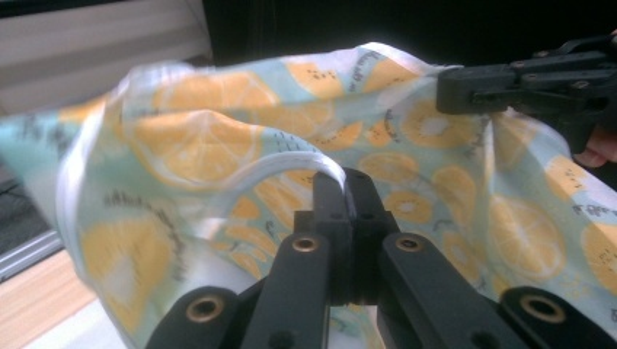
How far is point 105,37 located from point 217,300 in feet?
5.033

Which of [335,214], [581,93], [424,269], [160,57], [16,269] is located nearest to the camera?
[424,269]

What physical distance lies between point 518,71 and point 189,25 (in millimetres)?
1658

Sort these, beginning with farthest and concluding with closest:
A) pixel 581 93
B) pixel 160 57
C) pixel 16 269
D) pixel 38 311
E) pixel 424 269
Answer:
pixel 160 57
pixel 16 269
pixel 38 311
pixel 581 93
pixel 424 269

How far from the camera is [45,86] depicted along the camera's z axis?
3.846 ft

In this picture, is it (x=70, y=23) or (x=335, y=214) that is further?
(x=70, y=23)

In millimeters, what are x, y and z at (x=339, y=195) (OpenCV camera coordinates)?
(9, 6, 96)

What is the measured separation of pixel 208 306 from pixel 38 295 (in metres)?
0.436

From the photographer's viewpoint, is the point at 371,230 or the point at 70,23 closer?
the point at 371,230

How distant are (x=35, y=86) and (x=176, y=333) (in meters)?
1.507

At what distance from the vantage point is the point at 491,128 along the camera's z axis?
0.198 meters

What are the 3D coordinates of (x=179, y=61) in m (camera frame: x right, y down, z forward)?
(-0.658, -0.576, 1.602)

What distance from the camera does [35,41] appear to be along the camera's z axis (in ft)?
3.520

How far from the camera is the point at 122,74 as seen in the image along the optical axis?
139.4 cm

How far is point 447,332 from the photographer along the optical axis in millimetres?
49

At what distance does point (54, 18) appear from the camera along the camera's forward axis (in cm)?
107.6

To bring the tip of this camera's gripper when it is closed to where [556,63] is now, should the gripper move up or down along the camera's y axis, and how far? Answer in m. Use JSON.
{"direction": "up", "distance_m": 0.074}

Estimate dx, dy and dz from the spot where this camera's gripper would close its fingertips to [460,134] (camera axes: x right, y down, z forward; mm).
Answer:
(87, -33, 88)

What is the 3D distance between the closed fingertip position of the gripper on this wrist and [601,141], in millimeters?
183

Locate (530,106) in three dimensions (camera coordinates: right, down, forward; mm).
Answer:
(129, -40, 182)

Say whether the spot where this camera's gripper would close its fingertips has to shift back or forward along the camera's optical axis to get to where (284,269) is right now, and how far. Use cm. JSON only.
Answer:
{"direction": "back", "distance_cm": 4.9}

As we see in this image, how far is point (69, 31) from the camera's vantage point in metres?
1.134

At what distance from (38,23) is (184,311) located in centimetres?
143.1

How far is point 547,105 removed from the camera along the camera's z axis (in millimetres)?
176

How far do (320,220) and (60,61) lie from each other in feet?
4.896

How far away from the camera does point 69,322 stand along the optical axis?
33.3 cm
